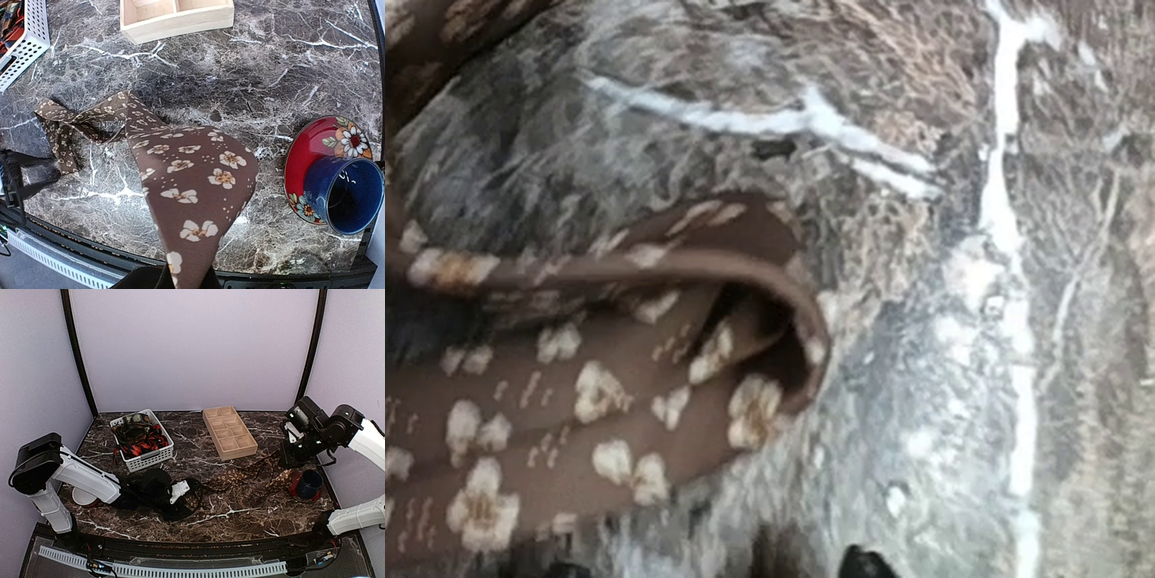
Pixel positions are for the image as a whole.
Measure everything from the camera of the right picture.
depth to the spot at (1133, 408) = 127 millimeters.
Euclidean distance the spot at (831, 150) to the spot at (650, 495) = 72 millimeters.
the spot at (420, 321) distance from viewpoint = 112 millimeters.
direct distance the spot at (1133, 408)–the spot at (669, 422) = 91 millimeters.
